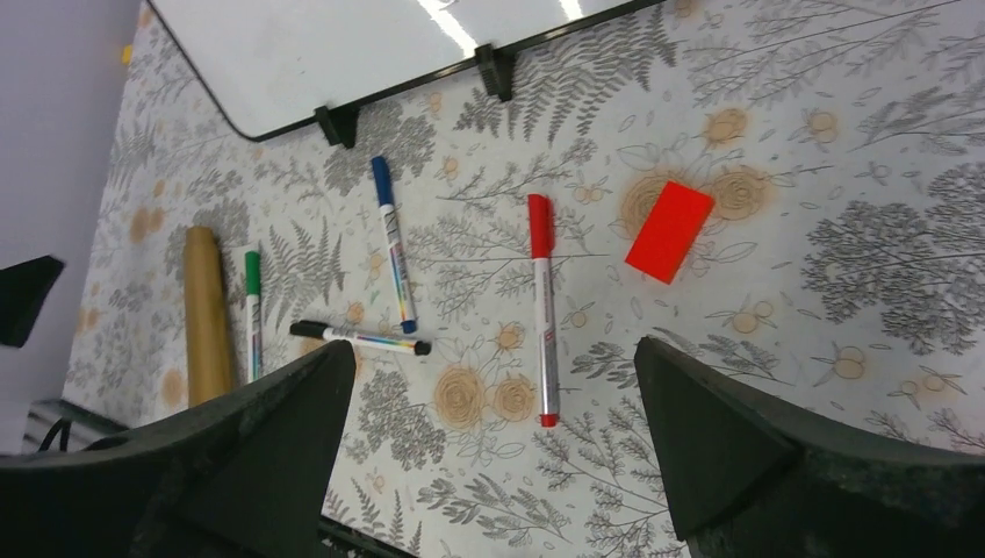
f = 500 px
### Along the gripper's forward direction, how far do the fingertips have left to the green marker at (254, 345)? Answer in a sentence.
In the gripper's forward direction, the gap from the tips to the green marker at (254, 345) measures 160 mm.

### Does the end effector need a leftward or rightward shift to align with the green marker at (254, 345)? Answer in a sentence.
The side of the gripper that the green marker at (254, 345) is on is the left.

